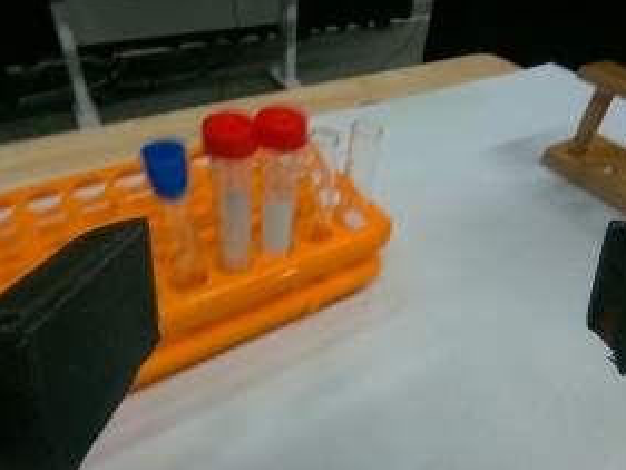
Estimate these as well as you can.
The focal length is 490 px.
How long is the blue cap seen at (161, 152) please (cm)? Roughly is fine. 2 cm end to end.
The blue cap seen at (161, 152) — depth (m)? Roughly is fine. Roughly 0.17 m from the viewpoint.
